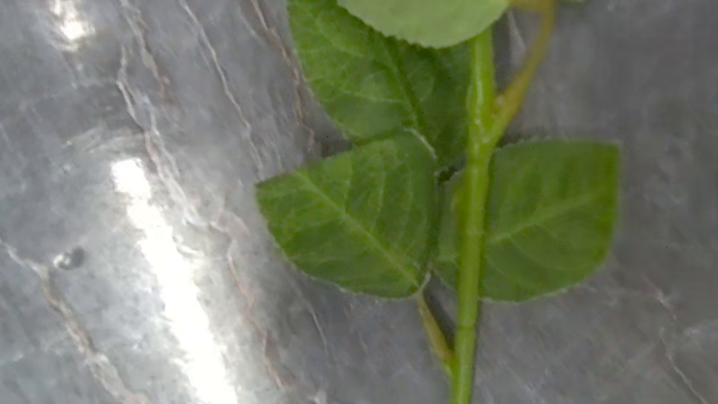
How wide is the leaf seen at (554, 189), for grasping purposes? Write numbers in words.
Three centimetres
Quick check: how far is the leaf seen at (554, 189) from the green stem seen at (480, 86)? Write numbers in words.
Three centimetres
Range to the leaf seen at (554, 189)? Write numbers in words.
Eleven centimetres
